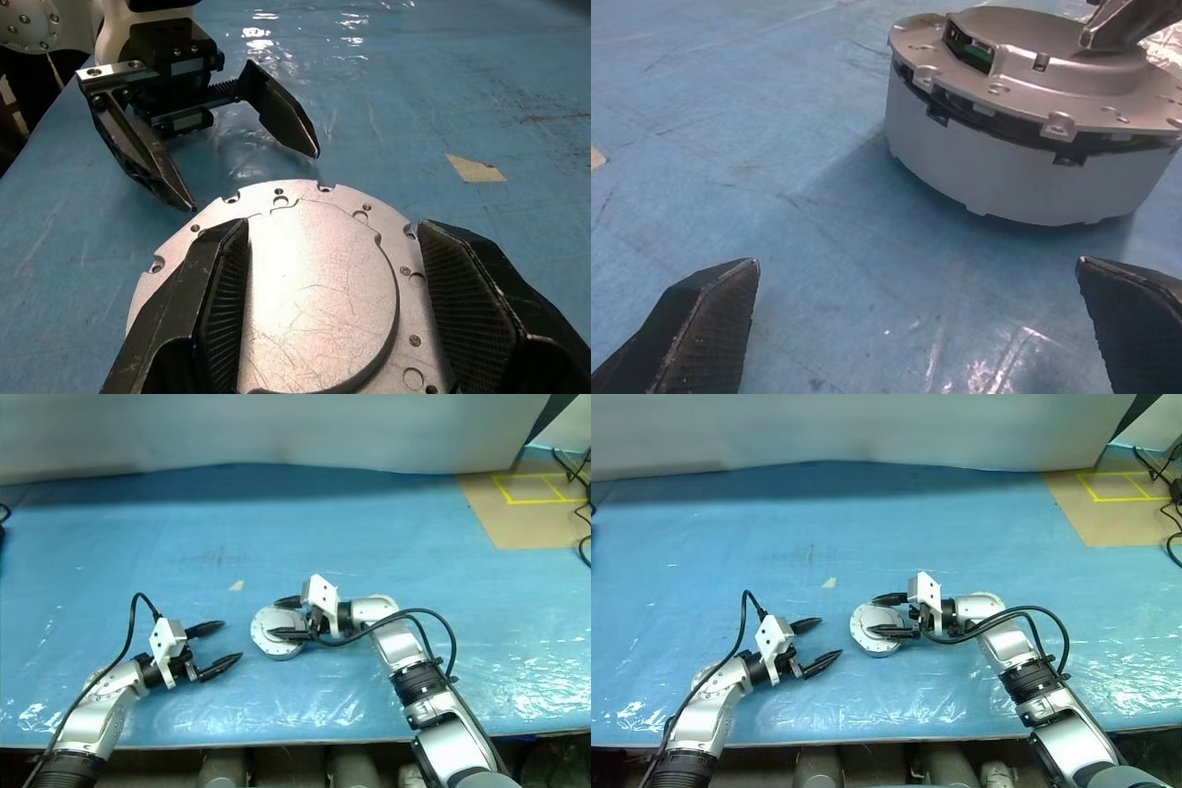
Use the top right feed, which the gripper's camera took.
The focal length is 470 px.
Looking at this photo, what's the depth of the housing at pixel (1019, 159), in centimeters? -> 12.2
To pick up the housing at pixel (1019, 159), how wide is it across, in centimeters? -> 8.3
